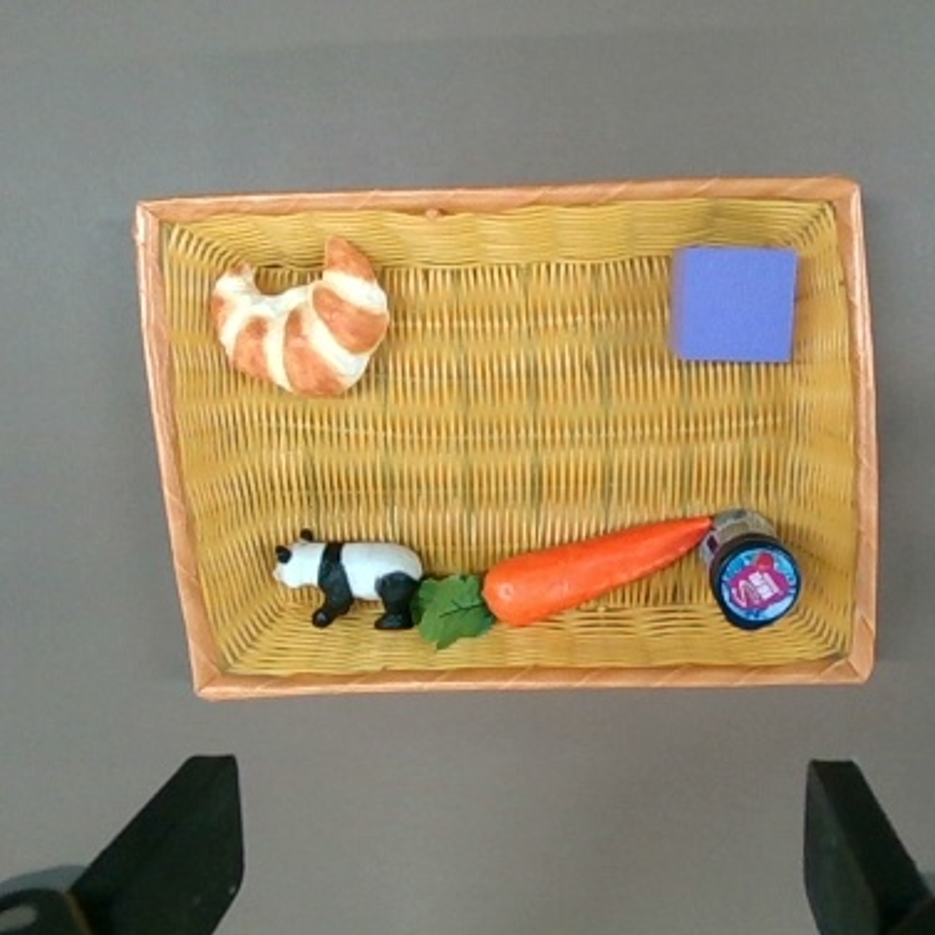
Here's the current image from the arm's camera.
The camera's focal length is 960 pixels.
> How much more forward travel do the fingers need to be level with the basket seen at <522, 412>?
17.0 inches.
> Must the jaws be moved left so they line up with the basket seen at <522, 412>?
Yes.
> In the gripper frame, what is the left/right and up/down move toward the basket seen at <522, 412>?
1.1 inches to the left, 2.0 inches up.
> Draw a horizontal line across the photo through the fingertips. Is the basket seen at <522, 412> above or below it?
Above.
